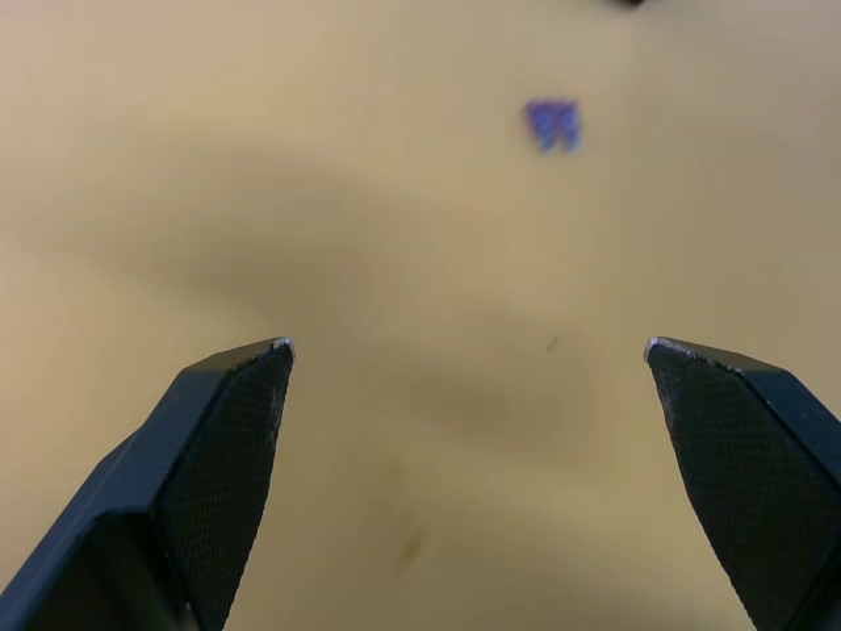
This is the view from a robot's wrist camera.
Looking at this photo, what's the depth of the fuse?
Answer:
The fuse sits 0.186 m from the camera.
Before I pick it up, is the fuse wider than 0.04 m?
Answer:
No
